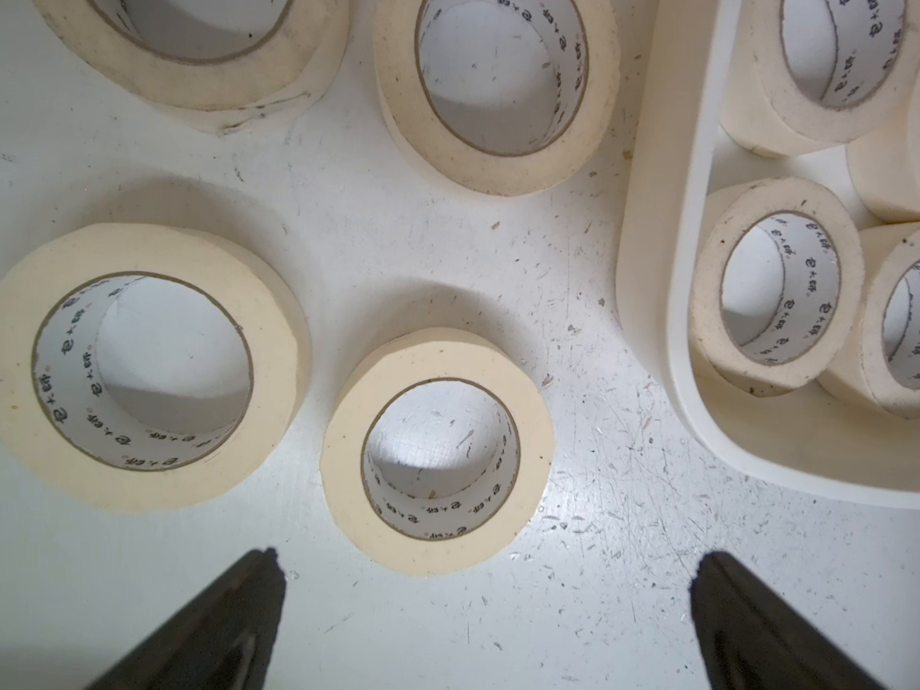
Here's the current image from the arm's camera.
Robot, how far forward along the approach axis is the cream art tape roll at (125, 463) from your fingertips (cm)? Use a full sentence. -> Along the tool axis, the cream art tape roll at (125, 463) sits beyond the tool tip by 7.8 cm.
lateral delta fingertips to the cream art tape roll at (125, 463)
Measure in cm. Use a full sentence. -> Centering the tool tip on the cream art tape roll at (125, 463) calls for a sideways translation of 15.6 cm left.
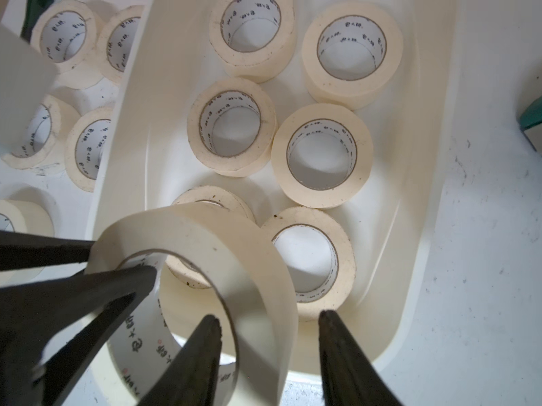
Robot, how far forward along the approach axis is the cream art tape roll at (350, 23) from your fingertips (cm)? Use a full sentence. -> Along the tool axis, the cream art tape roll at (350, 23) sits beyond the tool tip by 29.2 cm.
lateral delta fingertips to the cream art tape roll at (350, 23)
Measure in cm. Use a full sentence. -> Centering the tool tip on the cream art tape roll at (350, 23) calls for a sideways translation of 10.7 cm right.
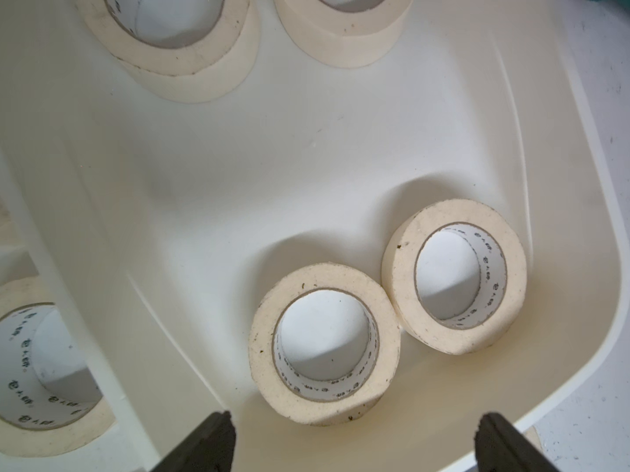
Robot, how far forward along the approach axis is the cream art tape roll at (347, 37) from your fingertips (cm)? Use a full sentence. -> Along the tool axis, the cream art tape roll at (347, 37) sits beyond the tool tip by 20.7 cm.
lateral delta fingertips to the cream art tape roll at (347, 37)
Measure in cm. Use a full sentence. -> Centering the tool tip on the cream art tape roll at (347, 37) calls for a sideways translation of 0.7 cm left.
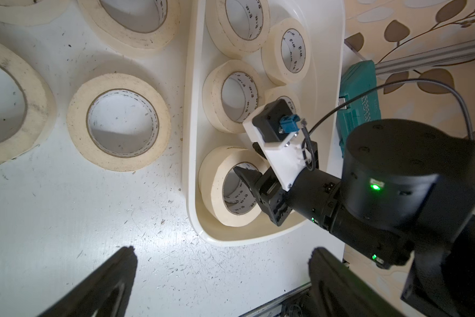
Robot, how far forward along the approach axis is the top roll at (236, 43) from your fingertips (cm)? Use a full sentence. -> Along the tool axis, the top roll at (236, 43) sits beyond the tool tip by 27.9 cm.
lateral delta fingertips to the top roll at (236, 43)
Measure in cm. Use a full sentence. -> Centering the tool tip on the top roll at (236, 43) calls for a sideways translation of 2.1 cm right.
